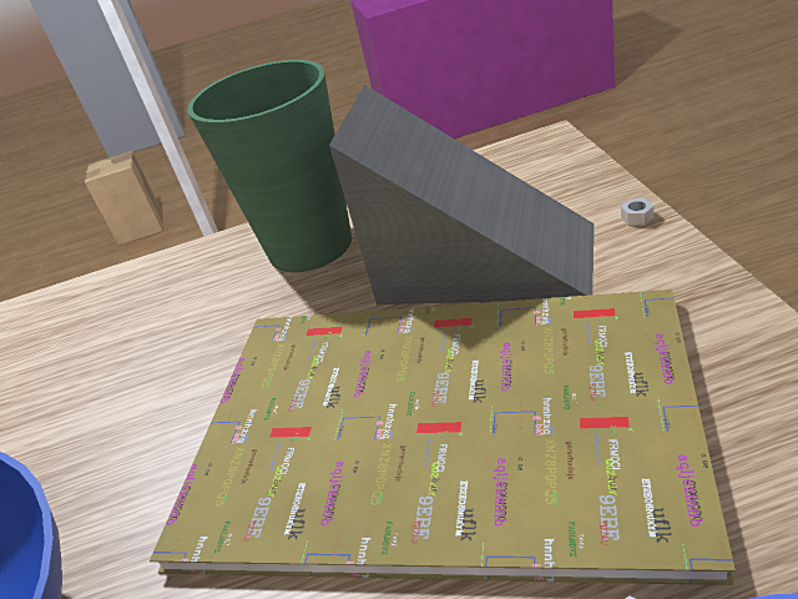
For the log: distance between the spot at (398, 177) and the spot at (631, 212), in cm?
approximately 14.6 cm
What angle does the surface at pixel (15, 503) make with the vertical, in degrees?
approximately 26 deg
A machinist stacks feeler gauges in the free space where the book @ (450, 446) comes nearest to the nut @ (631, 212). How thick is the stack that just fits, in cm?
approximately 7.1 cm
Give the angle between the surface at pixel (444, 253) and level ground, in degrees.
approximately 90 deg
